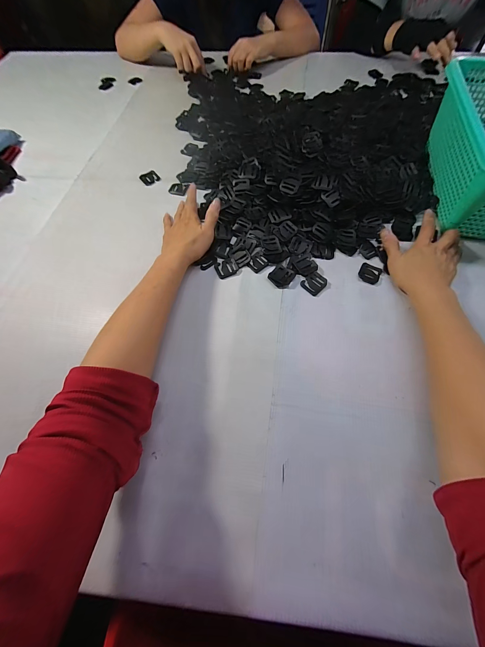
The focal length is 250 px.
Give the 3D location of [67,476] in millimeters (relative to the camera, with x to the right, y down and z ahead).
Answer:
(-117, 102, 167)

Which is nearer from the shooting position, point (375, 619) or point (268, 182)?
point (375, 619)

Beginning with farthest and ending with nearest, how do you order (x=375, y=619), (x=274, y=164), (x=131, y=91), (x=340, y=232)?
(x=131, y=91) > (x=274, y=164) > (x=340, y=232) > (x=375, y=619)

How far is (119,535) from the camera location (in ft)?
0.81

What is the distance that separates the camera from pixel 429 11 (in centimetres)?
74.8

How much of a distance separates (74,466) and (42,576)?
0.05m

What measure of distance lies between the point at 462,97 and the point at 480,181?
149 millimetres

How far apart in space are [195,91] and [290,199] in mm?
498

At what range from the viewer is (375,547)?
0.783 ft

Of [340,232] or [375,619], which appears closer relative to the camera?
[375,619]

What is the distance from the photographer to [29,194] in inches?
19.43

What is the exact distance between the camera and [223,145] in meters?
0.51

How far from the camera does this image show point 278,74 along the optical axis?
68.2 centimetres

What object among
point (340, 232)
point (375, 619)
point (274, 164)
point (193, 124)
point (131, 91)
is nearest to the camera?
point (375, 619)

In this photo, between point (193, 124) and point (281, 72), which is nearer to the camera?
point (193, 124)

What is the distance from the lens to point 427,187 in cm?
43.8

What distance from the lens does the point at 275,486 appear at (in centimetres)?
26.3

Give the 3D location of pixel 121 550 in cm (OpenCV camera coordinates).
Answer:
(-11.6, 21.9, 23.9)

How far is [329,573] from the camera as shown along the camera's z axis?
230mm

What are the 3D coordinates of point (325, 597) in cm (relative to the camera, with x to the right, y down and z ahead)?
(7.4, 24.5, 22.1)

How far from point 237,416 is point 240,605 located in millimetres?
159

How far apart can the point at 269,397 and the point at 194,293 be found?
18.5cm

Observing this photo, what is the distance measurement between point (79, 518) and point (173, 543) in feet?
0.40
